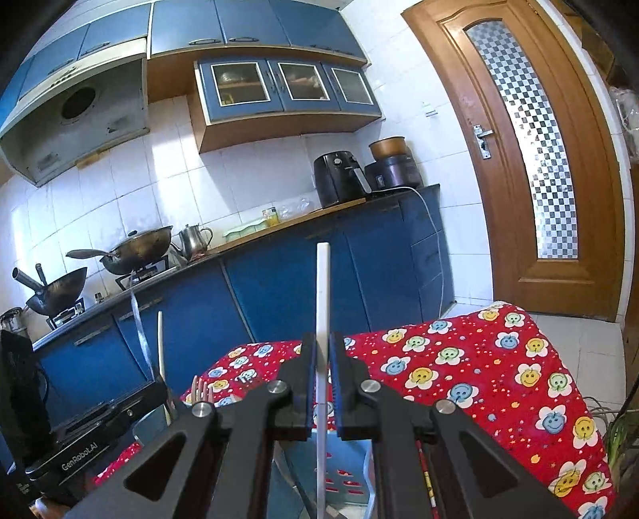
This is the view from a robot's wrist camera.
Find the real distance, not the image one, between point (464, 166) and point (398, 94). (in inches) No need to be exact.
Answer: 24 in.
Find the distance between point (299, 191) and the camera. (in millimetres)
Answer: 1371 mm.
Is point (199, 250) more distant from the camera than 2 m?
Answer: No.
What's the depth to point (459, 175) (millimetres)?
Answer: 1122 mm.
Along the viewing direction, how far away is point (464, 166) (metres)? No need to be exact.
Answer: 1.08 m.
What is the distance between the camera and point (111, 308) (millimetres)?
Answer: 504 mm.
